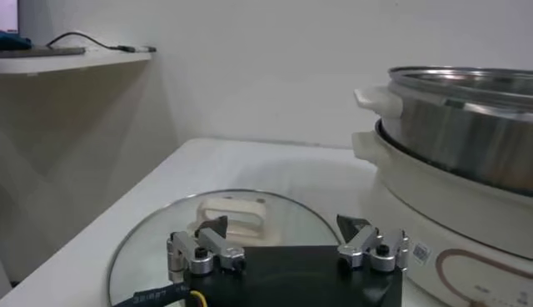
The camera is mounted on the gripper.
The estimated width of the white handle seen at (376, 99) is 45 mm.
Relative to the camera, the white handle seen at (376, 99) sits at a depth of 297 mm.
